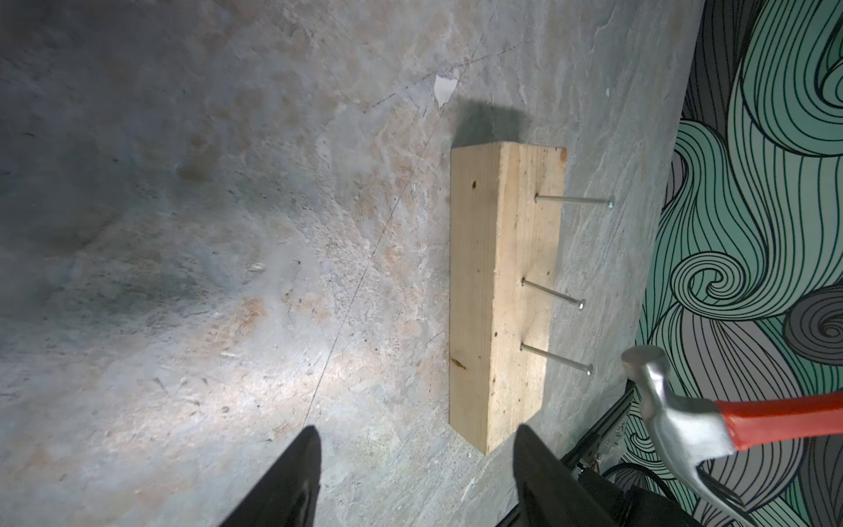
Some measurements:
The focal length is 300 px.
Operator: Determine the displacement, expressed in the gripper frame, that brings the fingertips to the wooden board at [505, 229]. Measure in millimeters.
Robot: Go 55 mm right, 27 mm up and 109 mm forward.
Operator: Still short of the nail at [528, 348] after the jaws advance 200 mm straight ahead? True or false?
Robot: False
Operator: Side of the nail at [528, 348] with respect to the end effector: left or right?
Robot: That's right.
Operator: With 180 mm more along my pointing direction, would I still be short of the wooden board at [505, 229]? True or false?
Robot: False
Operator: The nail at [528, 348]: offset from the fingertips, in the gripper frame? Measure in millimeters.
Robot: Measured from the fingertips in the gripper's frame, the nail at [528, 348] lies 82 mm right, 57 mm down and 105 mm forward.
